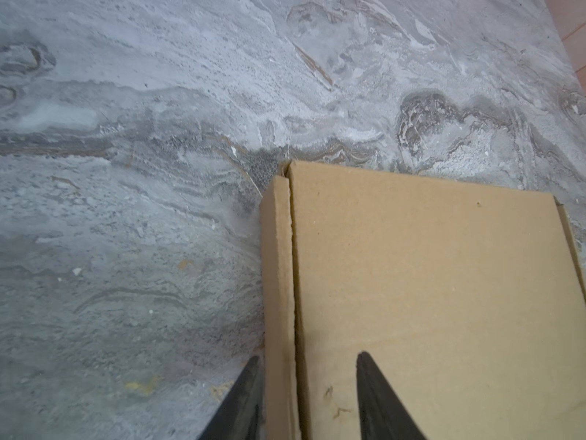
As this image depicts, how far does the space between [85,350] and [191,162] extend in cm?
11.2

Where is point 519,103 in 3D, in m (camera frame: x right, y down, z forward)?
(0.332, -0.159, 0.343)

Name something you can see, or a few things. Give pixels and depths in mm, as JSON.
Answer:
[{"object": "box", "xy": [440, 285], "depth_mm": 154}]

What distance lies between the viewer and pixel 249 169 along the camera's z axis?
184mm

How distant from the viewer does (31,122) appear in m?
0.149

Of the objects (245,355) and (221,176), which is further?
(221,176)

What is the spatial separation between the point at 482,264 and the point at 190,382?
0.679ft

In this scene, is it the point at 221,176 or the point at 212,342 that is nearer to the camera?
the point at 212,342

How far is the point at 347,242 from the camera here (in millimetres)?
141

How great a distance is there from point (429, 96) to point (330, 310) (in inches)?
10.47

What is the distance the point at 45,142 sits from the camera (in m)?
0.149

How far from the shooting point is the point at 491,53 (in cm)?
34.9

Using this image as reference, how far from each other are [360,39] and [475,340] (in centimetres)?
27.6

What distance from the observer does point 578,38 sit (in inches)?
19.06

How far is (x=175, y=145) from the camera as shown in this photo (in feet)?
0.561

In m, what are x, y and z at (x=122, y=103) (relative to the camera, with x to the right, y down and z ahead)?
(-0.108, -0.069, 0.167)

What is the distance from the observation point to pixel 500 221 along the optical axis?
0.622 ft

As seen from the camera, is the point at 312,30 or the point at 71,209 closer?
the point at 71,209
